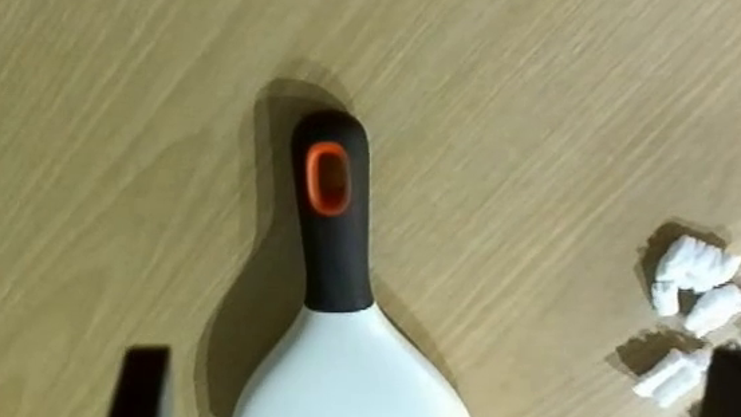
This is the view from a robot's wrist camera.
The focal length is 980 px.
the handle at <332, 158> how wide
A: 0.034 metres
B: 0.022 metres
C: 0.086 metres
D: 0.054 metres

A

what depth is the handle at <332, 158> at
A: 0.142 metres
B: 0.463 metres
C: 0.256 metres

B

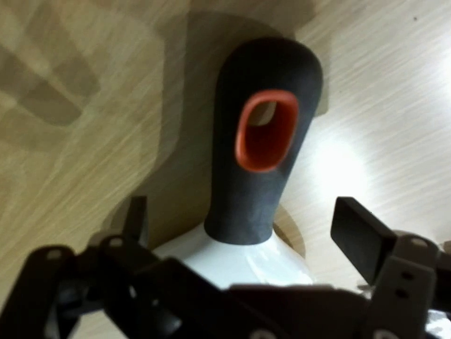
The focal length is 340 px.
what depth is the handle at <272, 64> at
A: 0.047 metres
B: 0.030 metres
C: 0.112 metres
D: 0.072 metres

C

